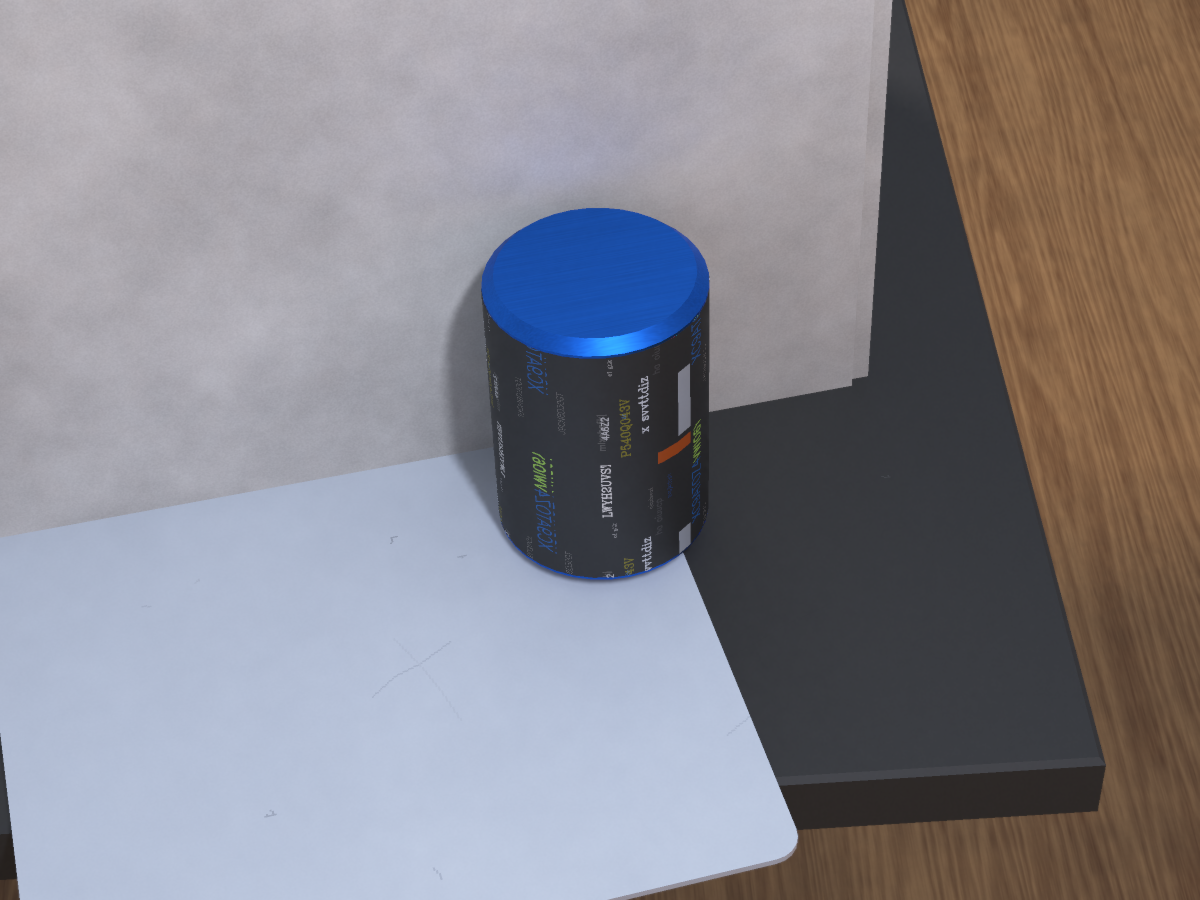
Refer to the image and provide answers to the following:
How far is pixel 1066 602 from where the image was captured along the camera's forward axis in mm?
1978

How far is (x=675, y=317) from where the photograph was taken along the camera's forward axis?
2.543 feet

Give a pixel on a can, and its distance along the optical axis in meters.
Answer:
(599, 391), 0.777 meters

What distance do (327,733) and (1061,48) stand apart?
6.231ft

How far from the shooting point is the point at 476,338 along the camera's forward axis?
0.85 m

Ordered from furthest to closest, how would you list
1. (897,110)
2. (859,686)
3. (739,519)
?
1. (897,110)
2. (739,519)
3. (859,686)

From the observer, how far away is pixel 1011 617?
0.83 metres

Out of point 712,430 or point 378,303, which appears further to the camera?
point 712,430

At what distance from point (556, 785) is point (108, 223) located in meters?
0.23

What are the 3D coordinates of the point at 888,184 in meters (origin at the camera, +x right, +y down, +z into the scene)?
(0.118, -0.109, 1.002)

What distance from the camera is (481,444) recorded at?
0.89 meters

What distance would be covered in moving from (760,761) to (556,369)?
5.56 inches

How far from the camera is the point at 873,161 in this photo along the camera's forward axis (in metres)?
0.85

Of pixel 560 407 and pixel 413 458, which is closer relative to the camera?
pixel 560 407

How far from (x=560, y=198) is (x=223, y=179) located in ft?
0.37

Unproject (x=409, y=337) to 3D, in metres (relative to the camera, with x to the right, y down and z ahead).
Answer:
(-0.066, -0.039, 0.848)

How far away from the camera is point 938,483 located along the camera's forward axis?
2.873ft

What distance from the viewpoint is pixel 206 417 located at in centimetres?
85.1
